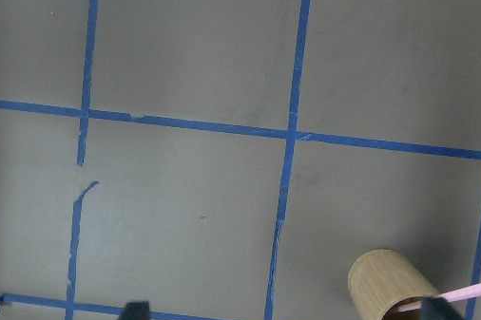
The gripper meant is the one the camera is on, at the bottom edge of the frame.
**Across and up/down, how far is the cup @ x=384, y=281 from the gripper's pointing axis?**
12.0 cm to the right, then 10.4 cm down.

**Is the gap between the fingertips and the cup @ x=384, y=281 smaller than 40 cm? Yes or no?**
Yes.

